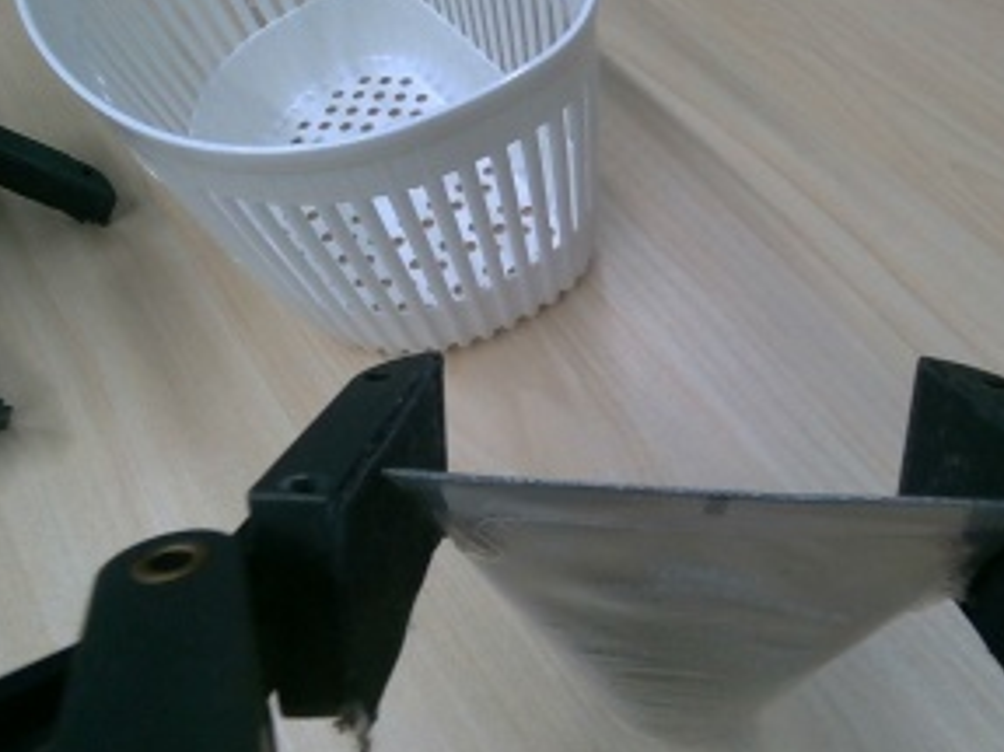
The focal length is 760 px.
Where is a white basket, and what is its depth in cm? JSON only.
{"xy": [386, 138], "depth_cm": 15.1}
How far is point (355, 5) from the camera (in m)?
0.28
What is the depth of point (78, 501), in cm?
22.5
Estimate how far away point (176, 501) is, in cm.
22.3
